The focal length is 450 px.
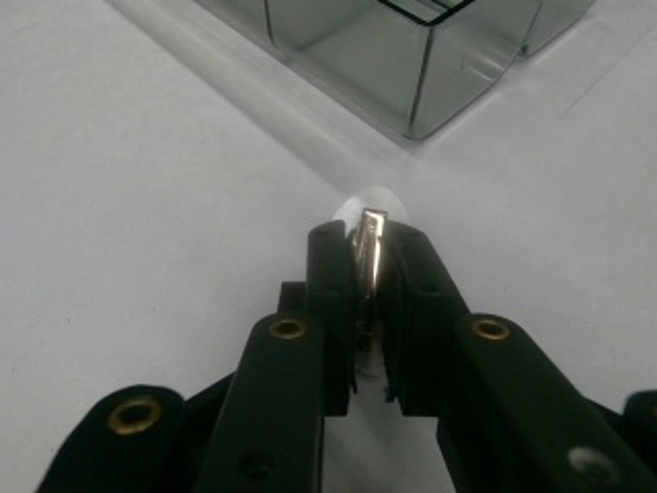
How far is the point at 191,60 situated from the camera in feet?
0.534

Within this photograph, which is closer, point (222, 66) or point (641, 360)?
point (641, 360)

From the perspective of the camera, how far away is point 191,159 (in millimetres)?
138

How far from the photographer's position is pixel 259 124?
0.146 m

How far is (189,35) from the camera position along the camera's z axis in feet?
0.559

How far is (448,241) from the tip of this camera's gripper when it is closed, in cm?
2.7

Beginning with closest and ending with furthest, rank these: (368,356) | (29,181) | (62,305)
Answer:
(368,356)
(62,305)
(29,181)

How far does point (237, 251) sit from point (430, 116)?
6.7cm

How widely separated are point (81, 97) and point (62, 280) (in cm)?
7.2

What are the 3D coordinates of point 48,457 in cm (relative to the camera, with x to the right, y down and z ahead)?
(-6.0, 4.5, 9.5)

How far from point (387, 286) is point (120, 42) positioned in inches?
5.87

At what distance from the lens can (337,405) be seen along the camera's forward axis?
7.5cm

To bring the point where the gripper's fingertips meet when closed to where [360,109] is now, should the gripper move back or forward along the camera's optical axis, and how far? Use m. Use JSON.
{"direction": "forward", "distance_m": 0.036}

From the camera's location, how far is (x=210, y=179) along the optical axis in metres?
0.134

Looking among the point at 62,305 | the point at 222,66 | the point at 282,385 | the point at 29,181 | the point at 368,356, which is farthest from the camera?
the point at 222,66

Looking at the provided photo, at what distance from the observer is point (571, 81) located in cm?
15.7

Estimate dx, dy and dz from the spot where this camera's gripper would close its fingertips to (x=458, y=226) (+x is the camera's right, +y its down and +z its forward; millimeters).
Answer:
(28, -12, 13)

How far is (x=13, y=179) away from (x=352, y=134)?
105mm

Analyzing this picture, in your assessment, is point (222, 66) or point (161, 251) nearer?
point (161, 251)

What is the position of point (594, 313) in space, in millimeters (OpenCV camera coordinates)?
(67, 17, 112)

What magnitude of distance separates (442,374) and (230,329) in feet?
0.183

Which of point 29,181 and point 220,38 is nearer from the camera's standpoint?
point 29,181

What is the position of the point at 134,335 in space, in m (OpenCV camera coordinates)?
(-0.047, 0.022, 0.109)

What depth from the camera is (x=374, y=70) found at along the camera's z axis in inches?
4.72

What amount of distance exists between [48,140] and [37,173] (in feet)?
0.045

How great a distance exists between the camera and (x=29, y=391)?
10.2 centimetres

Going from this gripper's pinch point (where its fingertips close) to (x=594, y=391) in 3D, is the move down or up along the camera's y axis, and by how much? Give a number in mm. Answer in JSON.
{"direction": "down", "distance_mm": 27}
